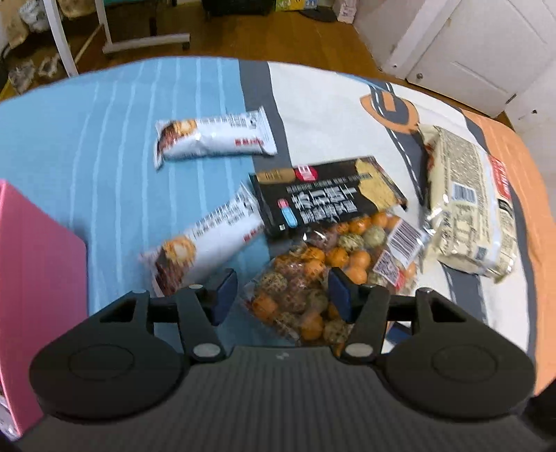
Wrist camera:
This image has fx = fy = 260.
Let me know whether the large beige noodle packet at [469, 202] is farther from the camera than 0.1 meters. Answer yes or no. Yes.
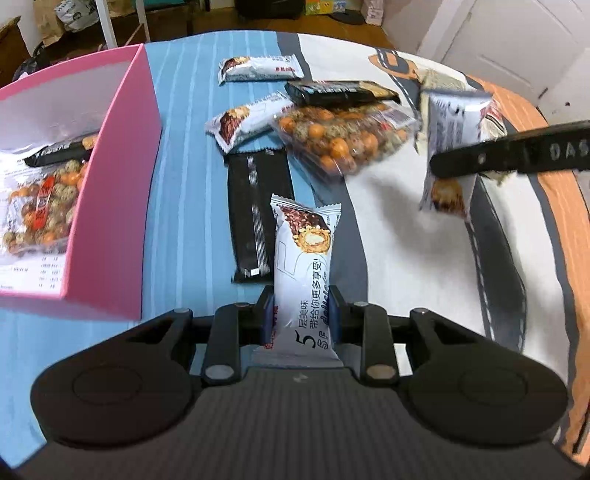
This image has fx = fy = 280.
Let me know whether the snack bar at [304, 258] is farther from the camera than 0.068 meters. Answer yes or no. Yes.
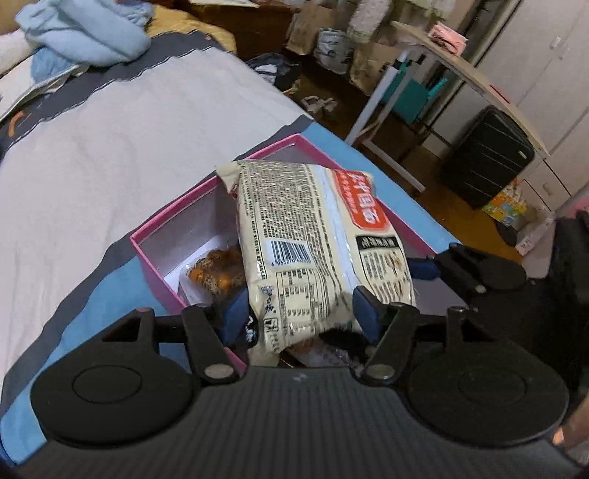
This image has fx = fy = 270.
Let me know whether the white desk at [460, 70] is farther from the camera than 0.4 meters. Answer yes or no. Yes.
